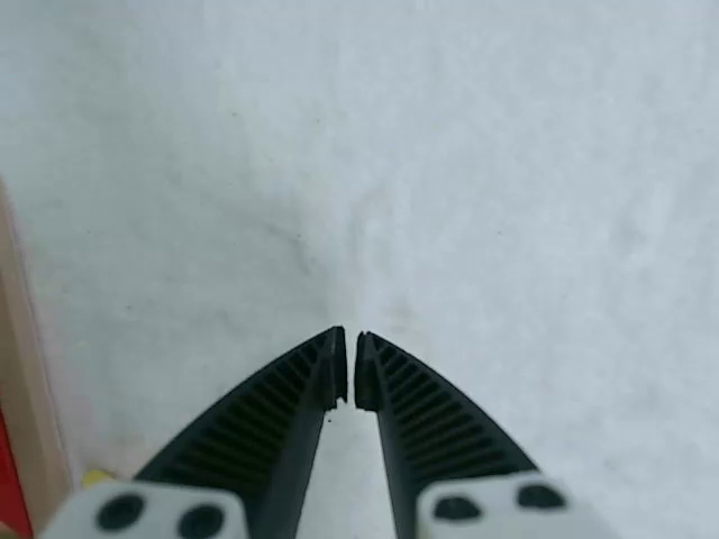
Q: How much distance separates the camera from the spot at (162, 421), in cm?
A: 15.3 cm
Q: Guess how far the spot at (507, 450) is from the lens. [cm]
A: 8.8 cm
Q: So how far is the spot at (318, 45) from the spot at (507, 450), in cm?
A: 10.5 cm
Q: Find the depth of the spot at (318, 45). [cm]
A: 13.0 cm
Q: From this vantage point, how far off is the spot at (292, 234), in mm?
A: 139 mm
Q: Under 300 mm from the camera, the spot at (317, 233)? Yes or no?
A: Yes
